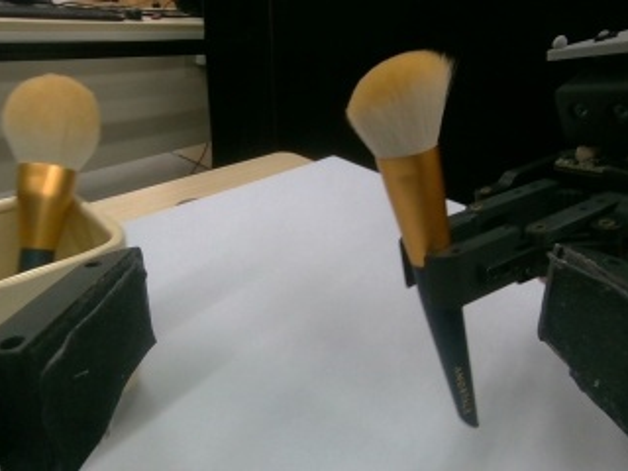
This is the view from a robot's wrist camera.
1. More than 55 centimeters between the camera and the spot at column 203, row 381? Answer yes or no.
No.
2. Distance of the spot at column 136, row 36 relative to the spot at column 540, row 226? A rough figure will do.
154 centimeters.
3. Depth to the spot at column 71, row 85, please. A rough figure will do.
23 centimeters.
4. Tell me the distance from the camera to the spot at column 136, row 36. A rough figure will do.
138 centimeters.
5. Which is closest to the camera between the spot at column 540, row 226 and the spot at column 10, row 418?
The spot at column 10, row 418.
6. How far does the spot at column 271, row 389 lie from the point of view of this shot? A rough figure will do.
27 centimeters.
7. In this picture, how far from the camera is the spot at column 230, row 50? A rough figure will do.
132 centimeters.
8. What's the spatial distance between the spot at column 10, row 418 and the spot at column 230, row 50? A rough figure will do.
142 centimeters.
